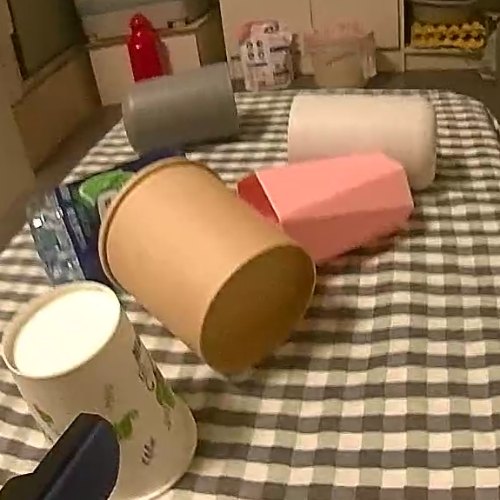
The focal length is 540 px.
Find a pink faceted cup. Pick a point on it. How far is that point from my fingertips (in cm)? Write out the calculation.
Where the fingertips would meet: at (335, 417), depth ≈ 12.9 cm
Pink faceted cup: at (331, 204), depth ≈ 30.2 cm
Forward = object depth - fingertip depth = 30.2 - 12.9 = 17.3 cm
Right of the fingertips ≈ -0.1 cm
Down from the fingertips ≈ -7.3 cm
Straight-line distance = √(forward² + right² + down²) = √(17.3² + (-0.1)² + (-7.3)²) = 18.8 cm
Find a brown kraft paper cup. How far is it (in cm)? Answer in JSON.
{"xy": [201, 270], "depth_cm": 23.2}
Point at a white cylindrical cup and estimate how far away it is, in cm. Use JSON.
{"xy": [366, 130], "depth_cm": 35.7}
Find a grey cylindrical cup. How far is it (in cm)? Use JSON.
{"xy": [179, 117], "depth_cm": 45.1}
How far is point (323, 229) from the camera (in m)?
0.302
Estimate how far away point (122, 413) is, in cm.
18.9
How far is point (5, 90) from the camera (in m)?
1.392
